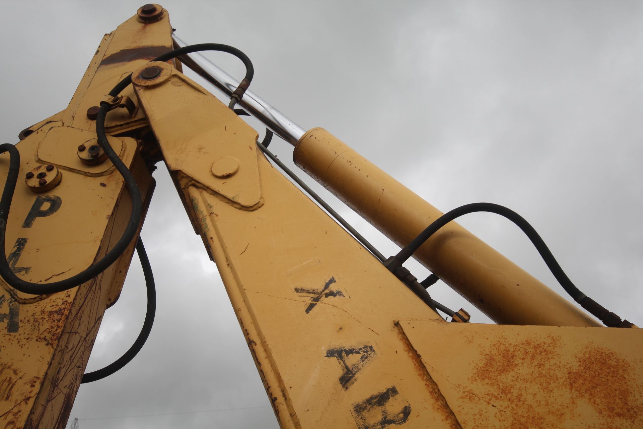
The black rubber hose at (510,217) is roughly 0.03 m across.
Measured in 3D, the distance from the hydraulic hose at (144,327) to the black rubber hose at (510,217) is 1.40 m.
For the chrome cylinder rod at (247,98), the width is 0.07 m.
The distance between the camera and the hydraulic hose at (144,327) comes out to 1.74 m.
